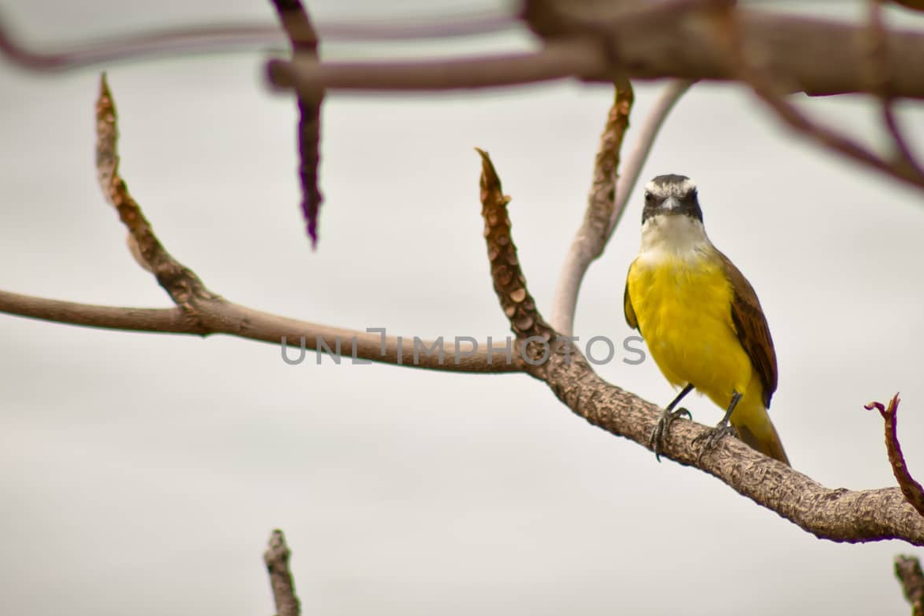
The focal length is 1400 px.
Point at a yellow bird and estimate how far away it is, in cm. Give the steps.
Pixel: (701, 319)
Edges: (648, 185), (774, 458)
Span in pixels = √((774 - 648)² + (458 - 185)²) = 301 px
Real span ≈ 20.2 cm
Depth = focal length · real span / span in pixels = 1400 · 20.2 / 301 = 94.0 cm
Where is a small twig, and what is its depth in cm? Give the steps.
Pixel: (593, 211)
Edges: (561, 333), (629, 82)
Span in pixels = √((629 - 561)² + (333 - 82)²) = 260 px
Real span ≈ 15.8 cm
Depth = focal length · real span / span in pixels = 1400 · 15.8 / 260 = 85.1 cm
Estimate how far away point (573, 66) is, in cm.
37.9
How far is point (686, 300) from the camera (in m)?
0.928
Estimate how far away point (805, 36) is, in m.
0.385
